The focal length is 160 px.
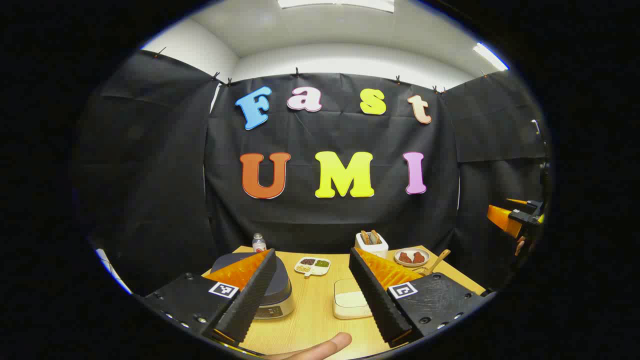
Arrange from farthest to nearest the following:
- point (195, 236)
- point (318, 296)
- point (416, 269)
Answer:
1. point (195, 236)
2. point (416, 269)
3. point (318, 296)

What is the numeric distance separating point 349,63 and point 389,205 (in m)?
1.233

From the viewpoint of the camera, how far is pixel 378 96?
34.16 inches

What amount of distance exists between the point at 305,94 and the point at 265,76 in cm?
41.1

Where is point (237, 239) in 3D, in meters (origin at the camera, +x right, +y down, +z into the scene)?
(-0.520, 0.424, 0.860)

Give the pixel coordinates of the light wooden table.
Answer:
(315,320)

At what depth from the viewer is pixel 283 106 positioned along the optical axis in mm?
899

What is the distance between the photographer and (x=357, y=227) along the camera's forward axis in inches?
32.57

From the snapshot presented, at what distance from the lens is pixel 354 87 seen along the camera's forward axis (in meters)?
0.900

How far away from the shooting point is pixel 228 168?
2.805 feet

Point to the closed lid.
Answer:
(270, 288)

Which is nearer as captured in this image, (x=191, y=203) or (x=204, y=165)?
(x=191, y=203)

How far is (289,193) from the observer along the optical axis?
862mm

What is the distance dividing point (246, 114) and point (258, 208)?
0.692 m

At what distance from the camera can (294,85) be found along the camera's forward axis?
91.6 centimetres

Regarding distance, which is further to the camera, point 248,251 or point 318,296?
point 248,251

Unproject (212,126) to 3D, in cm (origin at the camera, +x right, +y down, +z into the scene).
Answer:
(-71.7, -41.7, 83.6)

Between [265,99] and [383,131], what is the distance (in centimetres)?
79.9

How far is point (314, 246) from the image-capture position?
839 millimetres
